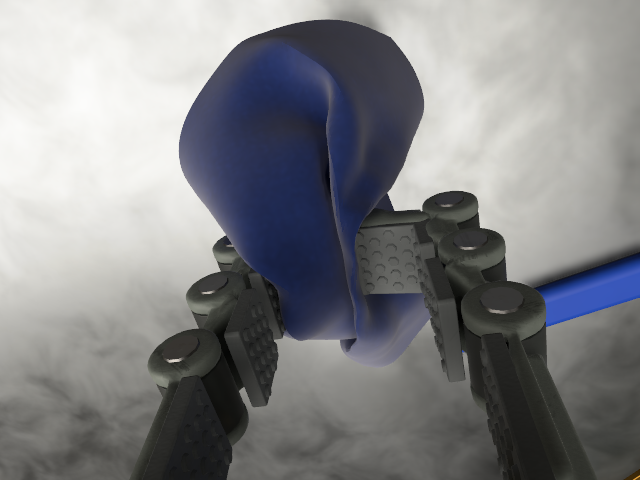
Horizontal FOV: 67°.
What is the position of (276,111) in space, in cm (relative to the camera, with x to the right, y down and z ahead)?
(-1.3, -3.8, 14.4)

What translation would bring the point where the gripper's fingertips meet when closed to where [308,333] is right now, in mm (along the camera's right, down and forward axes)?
(-12, 24, -18)

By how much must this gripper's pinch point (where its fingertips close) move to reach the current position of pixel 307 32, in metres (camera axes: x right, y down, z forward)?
(-0.013, -0.070, 0.010)

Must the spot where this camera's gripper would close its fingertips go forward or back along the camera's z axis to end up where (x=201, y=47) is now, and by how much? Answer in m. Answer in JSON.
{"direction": "forward", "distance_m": 0.161}

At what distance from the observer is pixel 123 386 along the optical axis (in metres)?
0.45

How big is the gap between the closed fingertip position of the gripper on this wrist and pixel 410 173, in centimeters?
20.5

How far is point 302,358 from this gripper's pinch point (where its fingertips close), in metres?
0.29

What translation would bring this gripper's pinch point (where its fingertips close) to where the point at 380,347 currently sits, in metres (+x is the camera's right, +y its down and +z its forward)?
(0.011, 0.033, 0.005)

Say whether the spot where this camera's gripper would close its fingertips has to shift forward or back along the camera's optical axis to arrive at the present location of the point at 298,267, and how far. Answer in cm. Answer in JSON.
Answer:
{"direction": "back", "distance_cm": 2.7}

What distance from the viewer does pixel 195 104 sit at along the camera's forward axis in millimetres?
153

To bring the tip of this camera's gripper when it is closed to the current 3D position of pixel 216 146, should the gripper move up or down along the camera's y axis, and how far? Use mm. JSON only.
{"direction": "up", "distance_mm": 28}

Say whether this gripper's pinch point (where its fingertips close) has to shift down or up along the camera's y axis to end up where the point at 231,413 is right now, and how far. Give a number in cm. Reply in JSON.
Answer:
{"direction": "down", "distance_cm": 3.6}

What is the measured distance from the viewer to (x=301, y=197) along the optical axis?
12.6 centimetres

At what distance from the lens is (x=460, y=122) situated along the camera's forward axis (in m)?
0.32

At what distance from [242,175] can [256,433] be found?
1.318 ft

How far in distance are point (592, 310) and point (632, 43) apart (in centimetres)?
18.7

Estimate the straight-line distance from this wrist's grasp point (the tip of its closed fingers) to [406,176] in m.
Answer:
0.20

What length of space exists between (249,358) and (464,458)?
44.0cm

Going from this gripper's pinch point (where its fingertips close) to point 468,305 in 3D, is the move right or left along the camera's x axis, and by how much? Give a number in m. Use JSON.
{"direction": "right", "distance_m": 0.019}

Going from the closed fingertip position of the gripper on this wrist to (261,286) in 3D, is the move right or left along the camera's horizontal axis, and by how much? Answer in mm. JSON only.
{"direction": "left", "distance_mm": 24}
